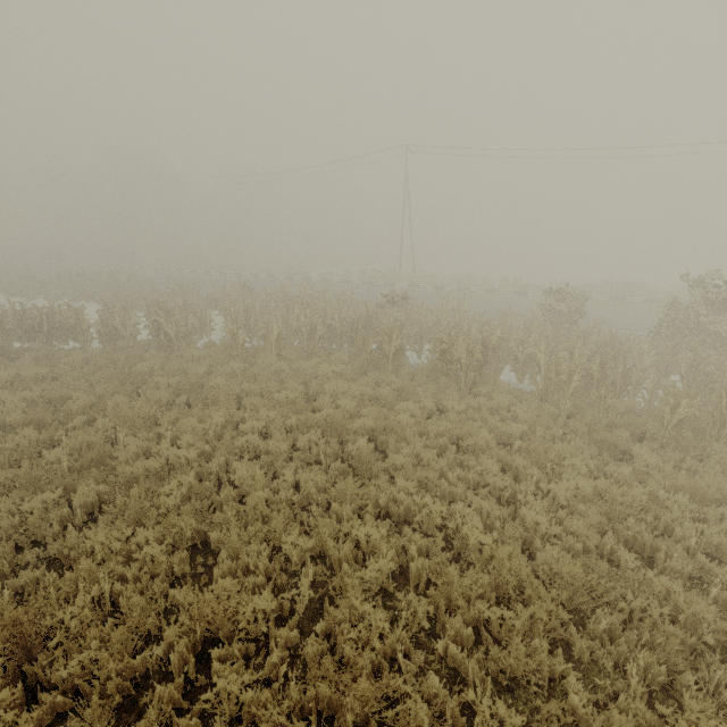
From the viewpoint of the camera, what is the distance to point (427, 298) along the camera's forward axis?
26.8 metres

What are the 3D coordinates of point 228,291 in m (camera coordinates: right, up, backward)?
(-8.33, 4.46, -22.48)

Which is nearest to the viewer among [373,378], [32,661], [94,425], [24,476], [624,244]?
[32,661]

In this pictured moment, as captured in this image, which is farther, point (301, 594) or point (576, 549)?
point (576, 549)

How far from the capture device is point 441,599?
4.39 meters

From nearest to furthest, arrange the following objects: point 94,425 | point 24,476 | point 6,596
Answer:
point 6,596 < point 24,476 < point 94,425

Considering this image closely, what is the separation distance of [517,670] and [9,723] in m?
4.93

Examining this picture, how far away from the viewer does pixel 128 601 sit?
4555mm

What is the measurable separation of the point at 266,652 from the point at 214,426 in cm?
502

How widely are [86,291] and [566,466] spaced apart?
30.6 meters

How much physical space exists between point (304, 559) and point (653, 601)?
444cm

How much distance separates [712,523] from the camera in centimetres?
558

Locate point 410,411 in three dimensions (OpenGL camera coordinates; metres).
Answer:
(1.20, -1.23, -9.27)

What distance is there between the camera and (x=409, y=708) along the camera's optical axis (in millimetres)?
3719

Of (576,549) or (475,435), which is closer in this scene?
(576,549)

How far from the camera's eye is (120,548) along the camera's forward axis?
209 inches

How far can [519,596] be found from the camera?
4.89 meters

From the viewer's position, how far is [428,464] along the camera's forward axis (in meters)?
7.24

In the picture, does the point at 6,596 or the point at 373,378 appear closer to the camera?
the point at 6,596
